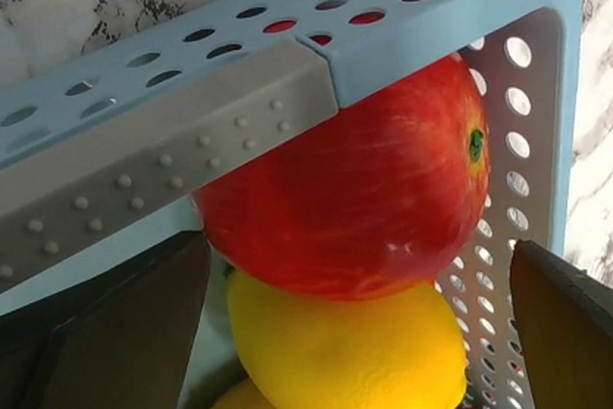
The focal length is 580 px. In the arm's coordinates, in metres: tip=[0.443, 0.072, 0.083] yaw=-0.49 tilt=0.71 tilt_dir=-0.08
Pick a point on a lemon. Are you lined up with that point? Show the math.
Lemon: at (346, 358)
Where the gripper would land if it went straight down: (354, 253)
Gap right in the image: about -0.003 m
Gap up in the image: about -0.043 m
Image right, in the arm's axes = (cos(yaw), sin(yaw)) = (cos(-0.49), sin(-0.49)) = (0.882, -0.471)
Image up, in the arm's axes = (-sin(yaw), cos(yaw)) = (0.471, 0.882)
Move = gap right * image right + gap up * image up = -0.003 * (0.882, -0.471) + (-0.043) * (0.471, 0.882) = (-0.023, -0.037) m
New position = tip + move = (0.443, 0.072) + (-0.023, -0.037) = (0.420, 0.035) m
Distance to move = sqrt((-0.023)^2 + (-0.037)^2) = 0.044 m
Lined up (within 0.02 m)? 0.044 >= 0.02, so no
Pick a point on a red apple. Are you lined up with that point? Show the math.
Red apple: at (346, 189)
Where the gripper would land if it went straight down: (354, 253)
Gap right in the image: about -0.007 m
Gap up in the image: about 0.028 m
Image right, in the arm's axes = (cos(yaw), sin(yaw)) = (cos(-0.49), sin(-0.49)) = (0.882, -0.471)
Image up, in the arm's axes = (-sin(yaw), cos(yaw)) = (0.471, 0.882)
Move = gap right * image right + gap up * image up = -0.007 * (0.882, -0.471) + 0.028 * (0.471, 0.882) = (0.007, 0.028) m
New position = tip + move = (0.443, 0.072) + (0.007, 0.028) = (0.450, 0.100) m
Distance to move = sqrt(0.007^2 + 0.028^2) = 0.029 m
Lined up (within 0.02 m)? 0.029 >= 0.02, so no
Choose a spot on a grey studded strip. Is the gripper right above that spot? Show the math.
Grey studded strip: at (125, 159)
Where the gripper would land if it went straight down: (354, 253)
Gap right in the image: about -0.050 m
Gap up in the image: about 0.055 m
Image right, in the arm's axes = (cos(yaw), sin(yaw)) = (cos(-0.49), sin(-0.49)) = (0.882, -0.471)
Image up, in the arm's axes = (-sin(yaw), cos(yaw)) = (0.471, 0.882)
Move = gap right * image right + gap up * image up = -0.050 * (0.882, -0.471) + 0.055 * (0.471, 0.882) = (-0.018, 0.072) m
New position = tip + move = (0.443, 0.072) + (-0.018, 0.072) = (0.425, 0.144) m
Distance to move = sqrt((-0.018)^2 + 0.072^2) = 0.074 m
Lined up (within 0.02 m)? 0.074 >= 0.02, so no
